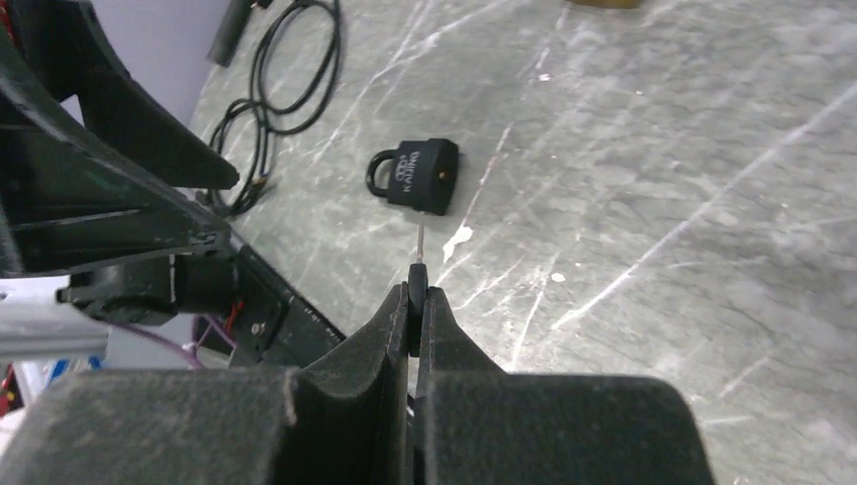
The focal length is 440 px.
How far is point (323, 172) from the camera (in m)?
0.437
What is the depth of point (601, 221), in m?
0.273
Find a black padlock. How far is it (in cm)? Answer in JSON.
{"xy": [423, 169], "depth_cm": 32.5}
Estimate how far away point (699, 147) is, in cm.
24.8
